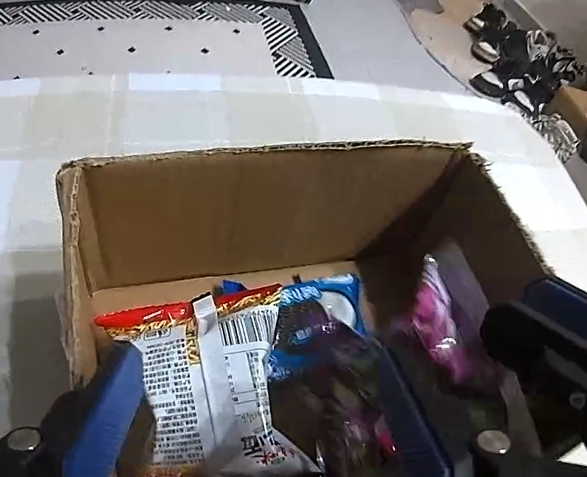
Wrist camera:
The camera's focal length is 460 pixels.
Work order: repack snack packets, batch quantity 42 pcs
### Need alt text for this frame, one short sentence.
Gripper view over snack packets at the bottom of a brown carton.

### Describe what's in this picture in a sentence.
A gripper reaches into an open cardboard box of shiny packets on a checked cloth, with a patterned rug and some shoes in the background.

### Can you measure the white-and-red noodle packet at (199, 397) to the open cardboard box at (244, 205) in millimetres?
~94 millimetres.

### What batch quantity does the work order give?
42 pcs

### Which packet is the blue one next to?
the white-and-red one

